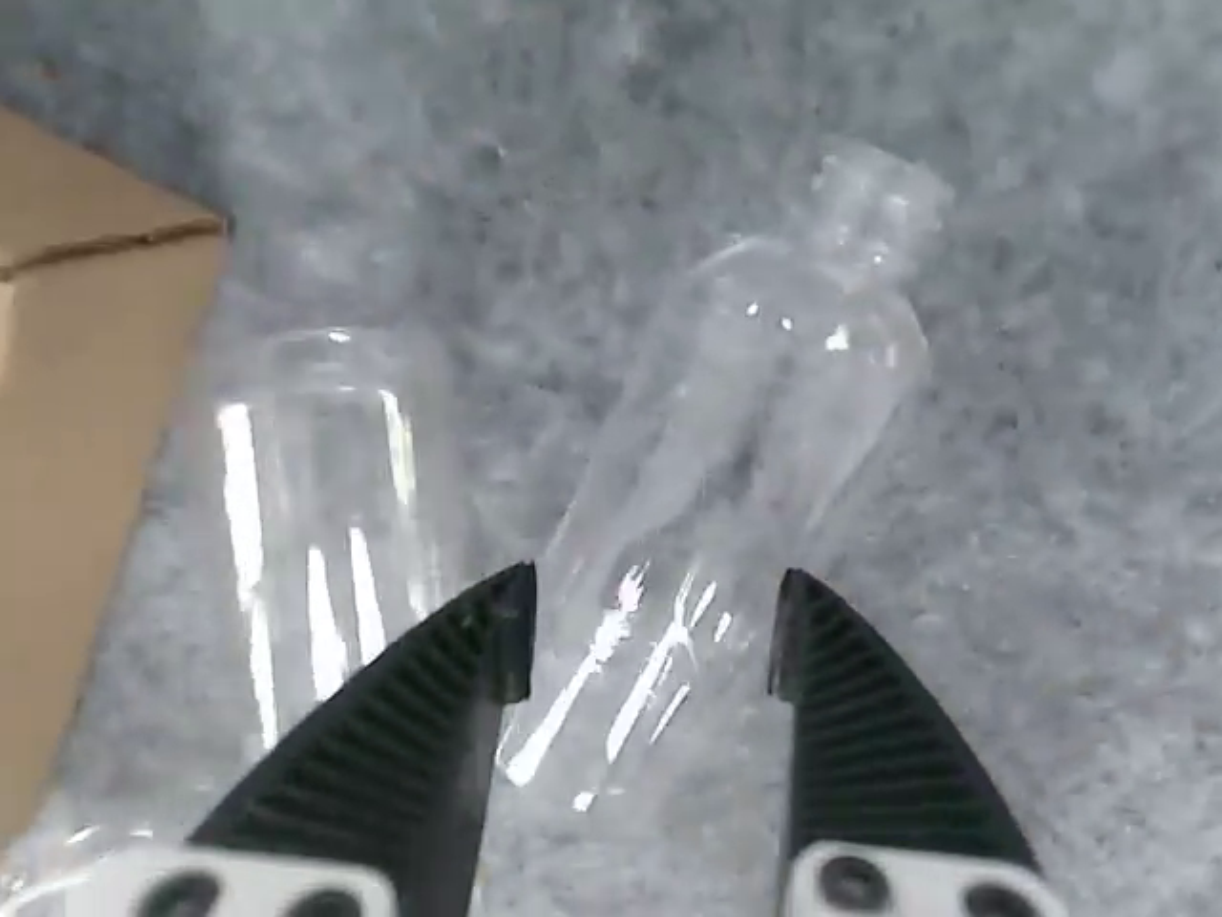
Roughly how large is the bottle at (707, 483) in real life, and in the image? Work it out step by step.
Real size ≈ 14.9 cm
Edge pixels: (528, 791), (897, 159)
Size in the image = sqrt((897 - 528)^2 + (791 - 159)^2) = 732 px
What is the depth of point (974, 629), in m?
0.169
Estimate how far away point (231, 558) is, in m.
0.180
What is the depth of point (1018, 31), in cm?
13.5
